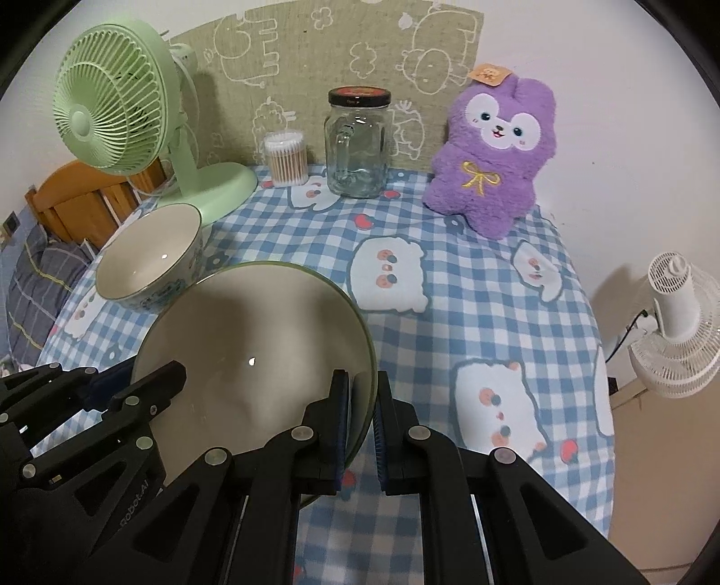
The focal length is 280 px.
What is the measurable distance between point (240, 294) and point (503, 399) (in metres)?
0.207

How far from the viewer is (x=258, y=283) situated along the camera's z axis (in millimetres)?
151

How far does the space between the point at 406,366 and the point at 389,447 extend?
140mm

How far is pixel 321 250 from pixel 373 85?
246 mm

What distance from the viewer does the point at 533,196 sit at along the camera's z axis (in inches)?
10.37

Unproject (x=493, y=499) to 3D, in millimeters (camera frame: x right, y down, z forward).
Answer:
(37, 52, 56)

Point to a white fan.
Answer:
(679, 324)

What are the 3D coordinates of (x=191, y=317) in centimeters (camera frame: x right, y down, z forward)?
(-9.7, 0.4, 14.2)

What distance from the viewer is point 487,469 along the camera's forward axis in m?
0.065

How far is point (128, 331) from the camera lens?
0.222 m

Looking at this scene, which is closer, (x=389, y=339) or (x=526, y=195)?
(x=389, y=339)

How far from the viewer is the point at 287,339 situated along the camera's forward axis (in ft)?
0.528

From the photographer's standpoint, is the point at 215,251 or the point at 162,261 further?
the point at 215,251

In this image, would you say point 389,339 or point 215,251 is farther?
point 215,251

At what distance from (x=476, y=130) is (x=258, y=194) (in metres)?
0.294

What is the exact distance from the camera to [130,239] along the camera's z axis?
21.7cm

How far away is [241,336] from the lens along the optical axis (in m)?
0.160

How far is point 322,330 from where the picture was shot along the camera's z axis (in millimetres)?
147

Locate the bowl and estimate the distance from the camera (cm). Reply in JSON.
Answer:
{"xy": [252, 355], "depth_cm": 16.4}
